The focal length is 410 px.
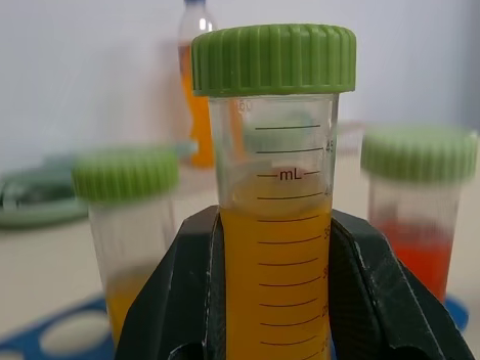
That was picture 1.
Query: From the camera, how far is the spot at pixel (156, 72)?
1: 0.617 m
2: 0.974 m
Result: 1: 0.617 m
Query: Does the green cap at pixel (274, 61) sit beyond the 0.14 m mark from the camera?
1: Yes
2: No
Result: 2: No
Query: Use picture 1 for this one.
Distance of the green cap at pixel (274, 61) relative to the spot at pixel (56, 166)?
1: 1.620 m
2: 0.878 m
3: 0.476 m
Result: 3: 0.476 m
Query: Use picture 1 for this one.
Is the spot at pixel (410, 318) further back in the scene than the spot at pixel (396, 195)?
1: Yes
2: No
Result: 2: No
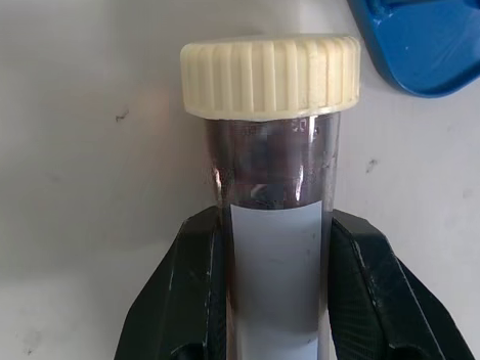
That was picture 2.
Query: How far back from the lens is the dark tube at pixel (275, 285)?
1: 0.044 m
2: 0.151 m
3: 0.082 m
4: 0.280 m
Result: 3: 0.082 m
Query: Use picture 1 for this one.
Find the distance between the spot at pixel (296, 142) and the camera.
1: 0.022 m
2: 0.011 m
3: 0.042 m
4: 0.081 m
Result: 4: 0.081 m
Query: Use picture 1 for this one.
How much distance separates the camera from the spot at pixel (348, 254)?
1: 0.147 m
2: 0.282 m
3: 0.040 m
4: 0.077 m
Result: 4: 0.077 m
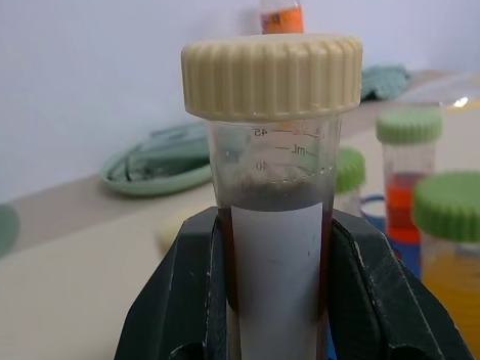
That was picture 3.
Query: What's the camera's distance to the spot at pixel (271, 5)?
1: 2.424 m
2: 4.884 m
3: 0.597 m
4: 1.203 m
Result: 3: 0.597 m
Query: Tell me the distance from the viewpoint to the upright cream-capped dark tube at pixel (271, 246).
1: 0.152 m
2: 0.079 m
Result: 2: 0.079 m
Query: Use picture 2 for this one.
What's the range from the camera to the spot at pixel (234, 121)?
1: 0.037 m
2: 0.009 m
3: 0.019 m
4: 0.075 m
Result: 4: 0.075 m
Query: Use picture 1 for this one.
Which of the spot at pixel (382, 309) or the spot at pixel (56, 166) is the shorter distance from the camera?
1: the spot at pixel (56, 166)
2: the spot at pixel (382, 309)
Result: 2: the spot at pixel (382, 309)
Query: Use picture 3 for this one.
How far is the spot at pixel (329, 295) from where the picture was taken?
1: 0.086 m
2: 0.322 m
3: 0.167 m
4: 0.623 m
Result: 1: 0.086 m
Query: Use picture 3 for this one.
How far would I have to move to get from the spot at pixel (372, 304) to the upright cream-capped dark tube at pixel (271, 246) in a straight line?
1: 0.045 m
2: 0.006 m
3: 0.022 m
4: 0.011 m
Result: 3: 0.022 m
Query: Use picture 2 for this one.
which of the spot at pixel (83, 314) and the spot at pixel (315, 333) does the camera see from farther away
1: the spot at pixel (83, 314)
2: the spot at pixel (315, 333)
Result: 1: the spot at pixel (83, 314)
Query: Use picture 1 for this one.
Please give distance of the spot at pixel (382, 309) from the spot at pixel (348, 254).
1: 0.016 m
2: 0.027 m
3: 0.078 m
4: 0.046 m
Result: 1: 0.016 m
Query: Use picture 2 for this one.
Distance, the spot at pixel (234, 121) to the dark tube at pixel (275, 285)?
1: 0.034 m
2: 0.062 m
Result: 1: 0.034 m
